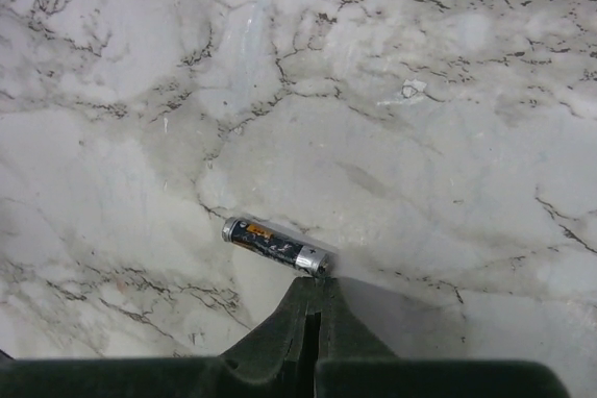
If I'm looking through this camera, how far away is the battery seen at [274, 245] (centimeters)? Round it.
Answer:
15 centimeters, roughly.
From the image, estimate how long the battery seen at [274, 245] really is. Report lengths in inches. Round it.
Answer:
close to 2 inches
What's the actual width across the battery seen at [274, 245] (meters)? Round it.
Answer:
Looks like 0.01 meters.
